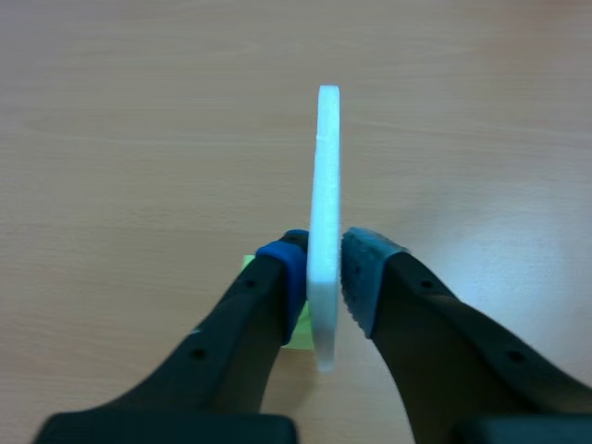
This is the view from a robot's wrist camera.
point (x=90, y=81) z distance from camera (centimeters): 26.6
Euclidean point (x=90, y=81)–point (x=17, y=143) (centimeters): 6.9
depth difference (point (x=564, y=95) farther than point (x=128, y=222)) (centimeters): 4.4
